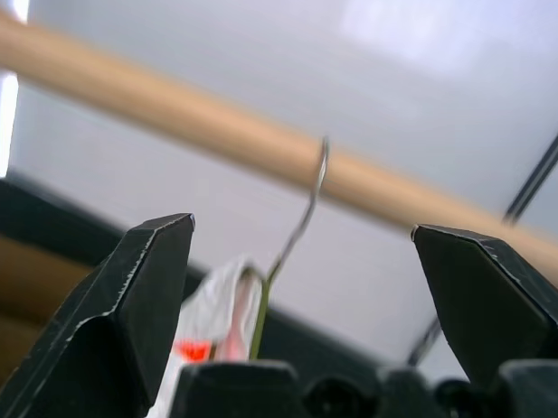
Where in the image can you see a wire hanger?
(294, 235)

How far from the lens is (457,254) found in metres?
0.084

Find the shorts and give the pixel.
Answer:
(213,329)

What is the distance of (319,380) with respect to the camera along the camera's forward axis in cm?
5.9

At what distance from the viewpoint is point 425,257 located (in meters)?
0.102

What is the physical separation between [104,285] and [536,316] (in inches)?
3.01

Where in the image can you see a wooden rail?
(217,125)

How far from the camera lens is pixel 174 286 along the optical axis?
0.087m

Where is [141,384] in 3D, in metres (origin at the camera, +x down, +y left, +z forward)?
(0.033, 0.025, 0.065)

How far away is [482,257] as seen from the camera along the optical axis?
0.074 meters

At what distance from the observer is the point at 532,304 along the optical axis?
63mm

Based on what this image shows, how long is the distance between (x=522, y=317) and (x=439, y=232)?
0.032m

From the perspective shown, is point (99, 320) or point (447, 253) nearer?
point (99, 320)

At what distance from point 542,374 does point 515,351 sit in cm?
1.6

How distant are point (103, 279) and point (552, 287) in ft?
0.272

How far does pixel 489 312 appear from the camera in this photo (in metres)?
0.073

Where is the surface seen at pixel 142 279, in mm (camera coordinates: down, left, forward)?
(13, 26, 67)

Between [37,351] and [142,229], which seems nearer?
[37,351]

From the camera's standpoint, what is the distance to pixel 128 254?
0.071m
